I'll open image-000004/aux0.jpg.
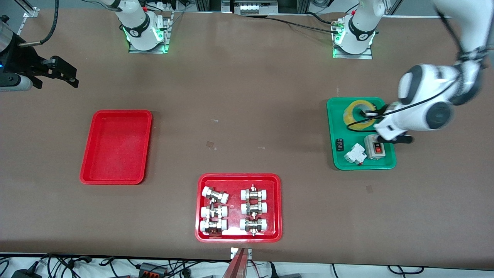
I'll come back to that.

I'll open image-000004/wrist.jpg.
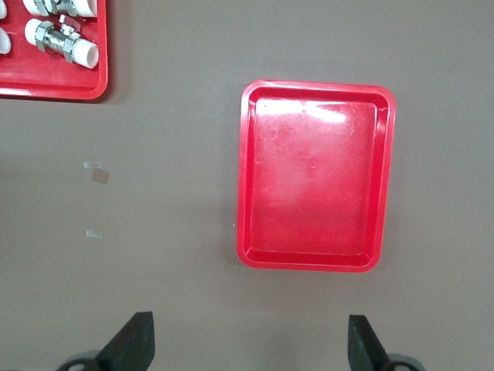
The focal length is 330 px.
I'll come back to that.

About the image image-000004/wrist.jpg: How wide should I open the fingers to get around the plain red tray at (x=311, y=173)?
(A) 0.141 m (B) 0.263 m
B
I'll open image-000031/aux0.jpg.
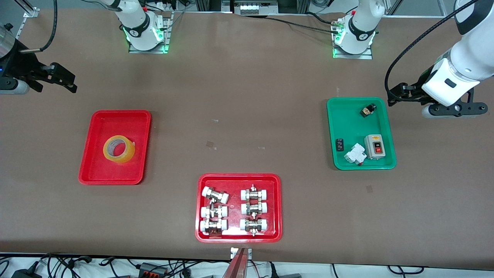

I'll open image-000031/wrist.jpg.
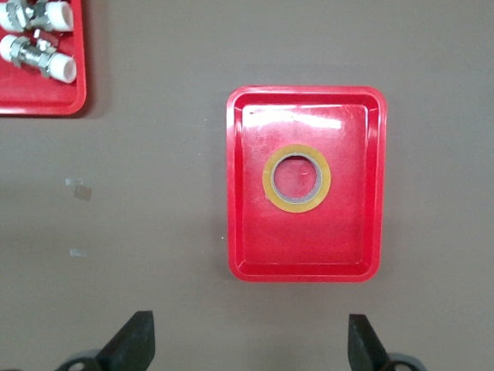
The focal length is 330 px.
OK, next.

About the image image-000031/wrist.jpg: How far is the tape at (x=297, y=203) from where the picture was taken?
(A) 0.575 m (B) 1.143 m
A
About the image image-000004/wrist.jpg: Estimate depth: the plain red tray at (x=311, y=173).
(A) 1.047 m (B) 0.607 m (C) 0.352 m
B
